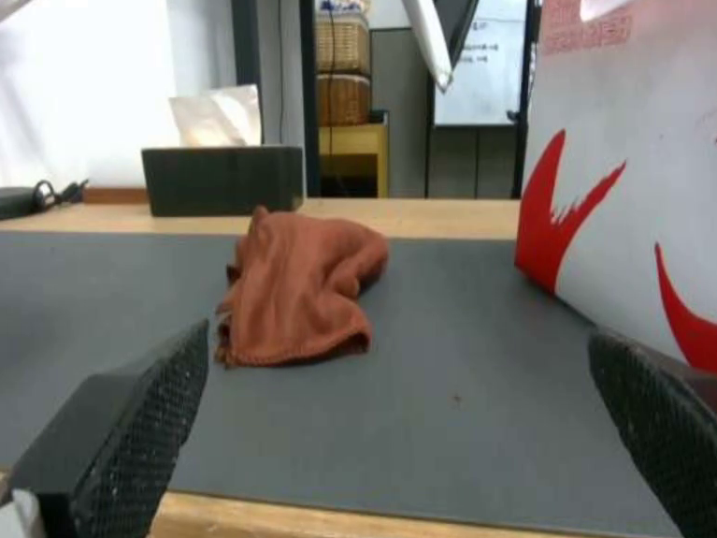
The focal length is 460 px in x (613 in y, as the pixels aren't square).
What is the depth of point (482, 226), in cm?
60.5
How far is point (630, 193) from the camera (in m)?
0.28
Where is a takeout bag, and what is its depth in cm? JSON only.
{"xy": [676, 183], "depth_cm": 24.4}
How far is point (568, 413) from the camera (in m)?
0.23
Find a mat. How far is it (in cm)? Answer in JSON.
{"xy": [49, 314], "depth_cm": 36.6}
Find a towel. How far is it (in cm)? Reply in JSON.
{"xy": [300, 291], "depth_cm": 30.3}
